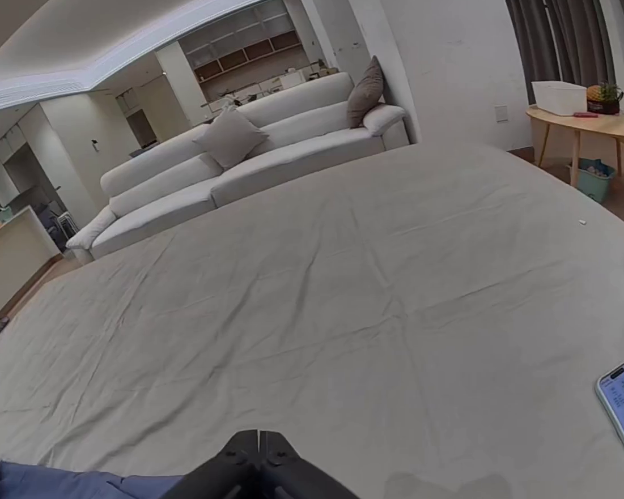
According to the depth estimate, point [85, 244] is 2.13 metres from the camera.
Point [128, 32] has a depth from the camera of 3.82 metres.
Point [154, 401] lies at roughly 0.40 metres from the camera.
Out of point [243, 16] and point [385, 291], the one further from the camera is point [243, 16].
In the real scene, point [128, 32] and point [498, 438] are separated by 5.89 metres, point to point.
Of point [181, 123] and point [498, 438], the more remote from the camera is point [181, 123].
